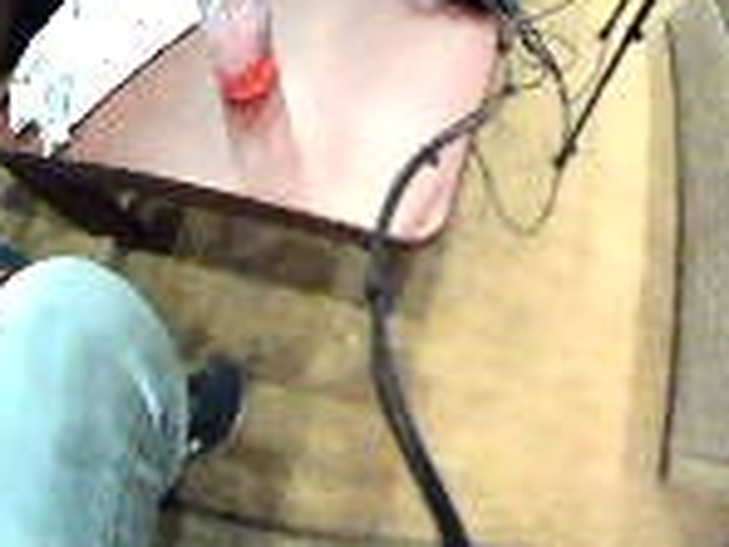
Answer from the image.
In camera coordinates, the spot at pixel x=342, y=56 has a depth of 35.1 centimeters.
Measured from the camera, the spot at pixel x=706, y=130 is 64.8 centimeters away.
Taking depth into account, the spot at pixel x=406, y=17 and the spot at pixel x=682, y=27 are 111.9 centimeters apart.
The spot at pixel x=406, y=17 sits 37.1 centimeters from the camera.
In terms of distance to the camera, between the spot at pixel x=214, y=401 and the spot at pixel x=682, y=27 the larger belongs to the spot at pixel x=682, y=27.
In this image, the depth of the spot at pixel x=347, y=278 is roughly 77.7 centimeters.
